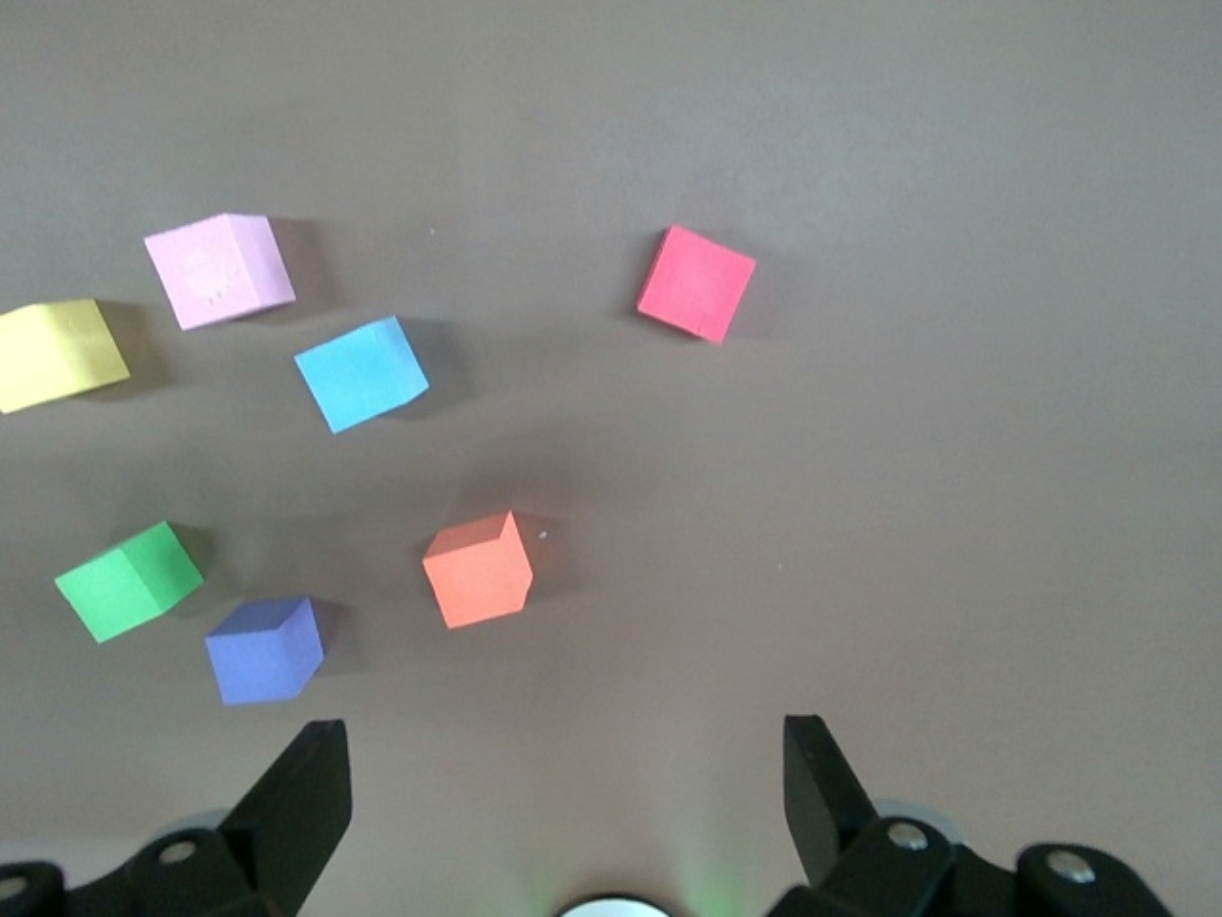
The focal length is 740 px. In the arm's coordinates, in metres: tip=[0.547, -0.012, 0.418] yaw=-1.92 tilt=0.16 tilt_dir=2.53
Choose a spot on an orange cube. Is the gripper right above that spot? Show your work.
Orange cube: at (478, 564)
Where the gripper would land: (617, 394)
Offset right in the picture ≈ -0.103 m
Offset up in the picture ≈ -0.115 m
Picture right, in the arm's axes = (cos(yaw), sin(yaw)) = (cos(-1.92), sin(-1.92)) = (-0.342, -0.940)
Picture up, in the arm's axes = (-sin(yaw), cos(yaw)) = (0.940, -0.342)
Move = offset right × picture right + offset up × picture up = -0.103 × (-0.342, -0.940) + (-0.115) × (0.940, -0.342) = (-0.073, 0.136) m
Goal = tip + move = (0.547, -0.012) + (-0.073, 0.136) = (0.474, 0.124) m
Distance to move = √((-0.073)² + 0.136²) = 0.154 m
Lined up (within 0.02 m)? 0.154 ≥ 0.02, so no
